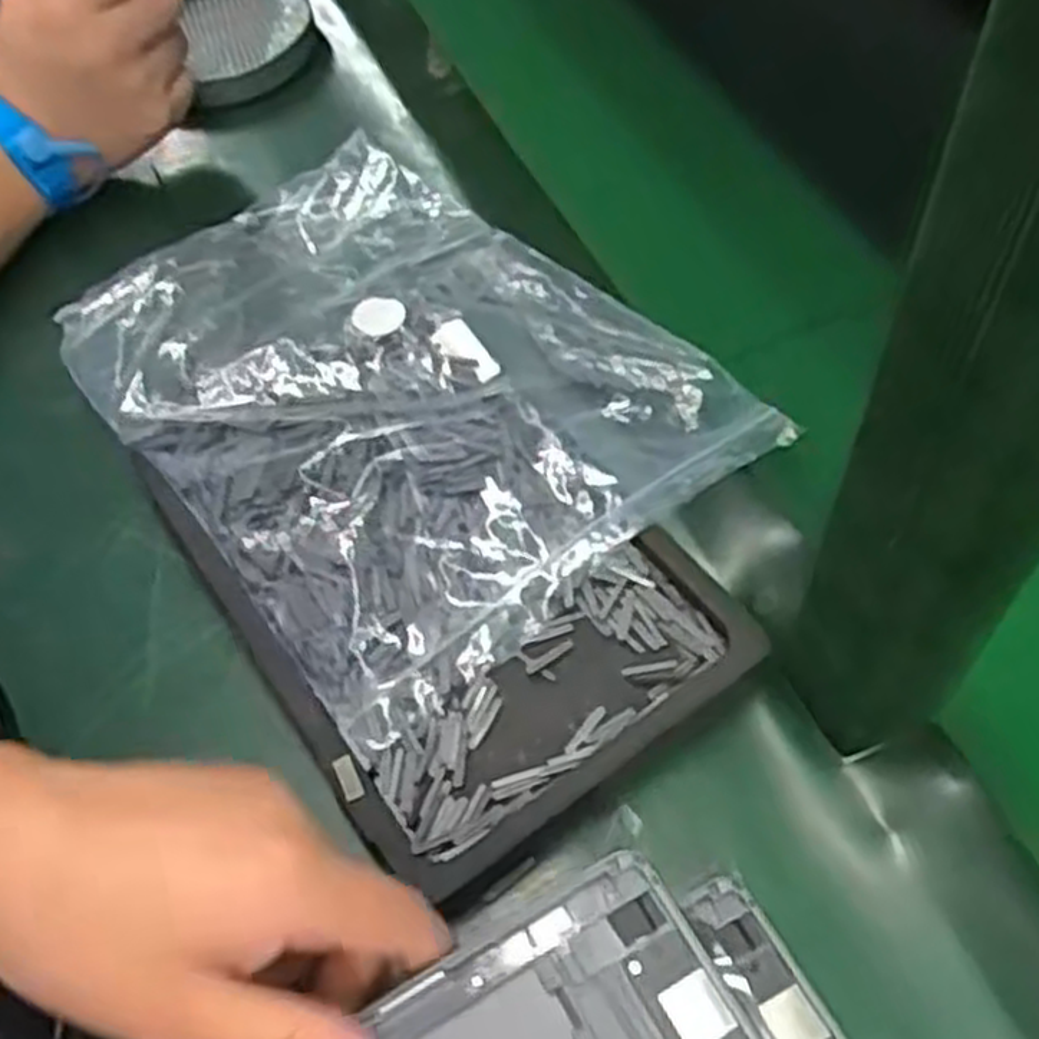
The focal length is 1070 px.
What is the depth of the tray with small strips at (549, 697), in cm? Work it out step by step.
Edges: (133, 454), (474, 884)
Real size ~ 21.5 cm
Size in the image = sqrt((474 - 133)**2 + (884 - 454)**2) = 549 px
Depth = focal length * real size / size in the image = 1070 * 21.5 / 549 = 41.9 cm
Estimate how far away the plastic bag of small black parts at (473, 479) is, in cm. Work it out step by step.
Edges: (187, 234), (507, 653)
Real size ~ 23.6 cm
Size in the image = sqrt((507 - 187)**2 + (653 - 234)**2) = 527 px
Depth = focal length * real size / size in the image = 1070 * 23.6 / 527 = 47.9 cm
